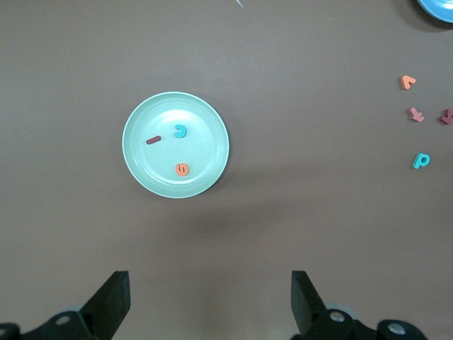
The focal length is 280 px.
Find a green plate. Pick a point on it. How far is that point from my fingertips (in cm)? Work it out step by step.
Where the fingertips would meet: at (211, 276), depth ≈ 16.4 cm
Green plate: at (175, 136), depth ≈ 52.3 cm
Ahead = object depth - fingertip depth = 52.3 - 16.4 = 35.9 cm
Right of the fingertips ≈ -9.2 cm
Down from the fingertips ≈ -13.2 cm
Distance = √(ahead² + right² + down²) = √(35.9² + (-9.2)² + (-13.2)²) = 39.3 cm
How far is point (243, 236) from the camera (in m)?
0.570
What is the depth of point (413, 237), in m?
0.578
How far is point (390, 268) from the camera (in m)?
0.591
